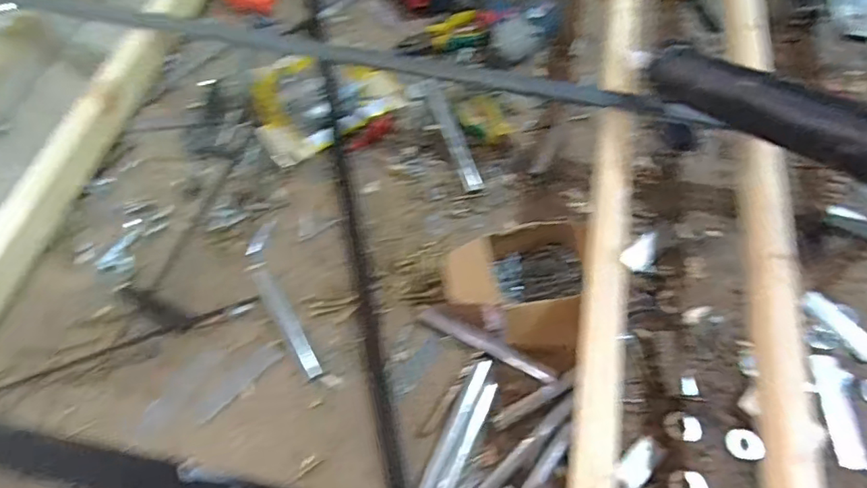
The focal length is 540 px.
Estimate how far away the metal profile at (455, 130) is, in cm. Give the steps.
Edges: (426, 80), (477, 192)
Real span ≈ 16.9 cm
Apparent span = √((477 − 426)² + (192 − 80)²) = 123 px
Depth = focal length × real span / apparent span = 540 × 16.9 / 123 = 74.2 cm
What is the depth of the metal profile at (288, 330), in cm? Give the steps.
Edges: (255, 268), (319, 376)
Real span ≈ 14.0 cm
Apparent span = √((319 − 255)² + (376 − 268)²) = 126 px
Depth = focal length × real span / apparent span = 540 × 14.0 / 126 = 60.0 cm
